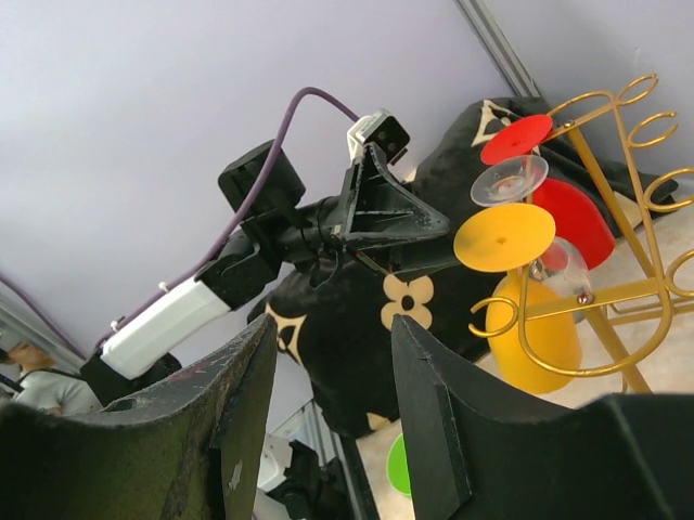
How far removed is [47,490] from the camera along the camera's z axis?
0.121 ft

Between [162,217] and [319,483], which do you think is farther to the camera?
[162,217]

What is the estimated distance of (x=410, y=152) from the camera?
2.750 feet

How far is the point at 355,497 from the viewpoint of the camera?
696 mm

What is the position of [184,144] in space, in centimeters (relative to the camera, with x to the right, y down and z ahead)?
(-29.2, -21.5, 76.2)

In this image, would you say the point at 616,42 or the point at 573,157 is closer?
the point at 616,42

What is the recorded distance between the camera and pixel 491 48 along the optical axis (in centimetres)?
78.9

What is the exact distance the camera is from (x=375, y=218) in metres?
0.342

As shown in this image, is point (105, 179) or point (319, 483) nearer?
point (319, 483)

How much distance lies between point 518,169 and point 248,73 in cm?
54.6

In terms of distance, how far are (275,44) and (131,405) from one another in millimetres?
784

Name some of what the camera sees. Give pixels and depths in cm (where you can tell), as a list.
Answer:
- yellow glass (531, 347)
- rack (607, 294): 24.3 cm
- clear glass (510, 179)

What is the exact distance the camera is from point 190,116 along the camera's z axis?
2.457ft

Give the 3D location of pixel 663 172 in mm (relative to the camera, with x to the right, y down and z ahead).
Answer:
(535, -154, 710)

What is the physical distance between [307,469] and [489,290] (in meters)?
0.402

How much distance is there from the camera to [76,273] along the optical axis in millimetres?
798

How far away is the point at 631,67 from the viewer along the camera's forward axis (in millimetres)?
605

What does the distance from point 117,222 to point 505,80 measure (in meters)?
0.790
